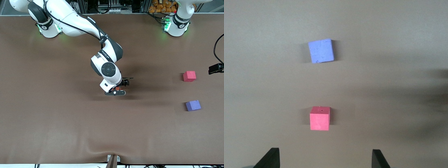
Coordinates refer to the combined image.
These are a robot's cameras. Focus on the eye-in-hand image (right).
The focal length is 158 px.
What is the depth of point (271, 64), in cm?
50.4
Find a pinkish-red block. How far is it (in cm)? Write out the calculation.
Position in the image: (320, 119)
Edges: (319, 106), (319, 130)
Size in the image = 130 - 106 = 24 px
Real size ≈ 8.1 cm
Distance = focal length × real size / size in the image = 158 × 8.1 / 24 = 53.3 cm
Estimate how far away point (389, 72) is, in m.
0.506
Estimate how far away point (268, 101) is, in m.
0.545
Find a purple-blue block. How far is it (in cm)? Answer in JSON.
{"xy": [322, 51], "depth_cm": 43.3}
